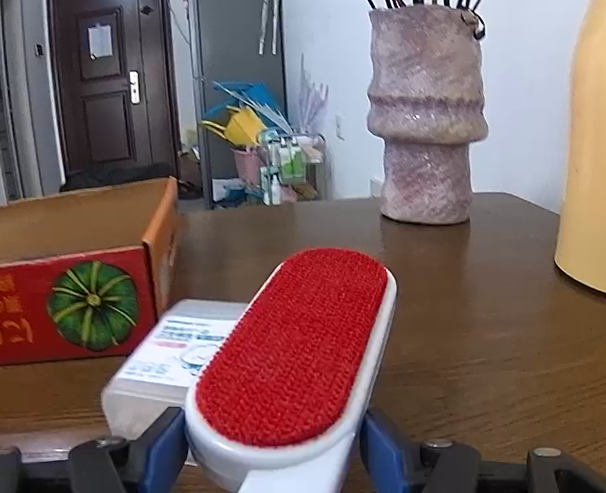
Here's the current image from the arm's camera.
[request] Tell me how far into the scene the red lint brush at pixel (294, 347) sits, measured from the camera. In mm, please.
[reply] approx. 146 mm
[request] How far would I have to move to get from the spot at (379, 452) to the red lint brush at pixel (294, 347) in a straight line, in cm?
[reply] approx. 4.7 cm
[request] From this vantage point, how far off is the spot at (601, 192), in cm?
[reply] approx. 34.7 cm
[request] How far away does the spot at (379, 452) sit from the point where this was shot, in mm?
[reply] approx. 108 mm
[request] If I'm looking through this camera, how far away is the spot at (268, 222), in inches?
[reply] approx. 22.2 in
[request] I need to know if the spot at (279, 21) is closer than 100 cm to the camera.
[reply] no
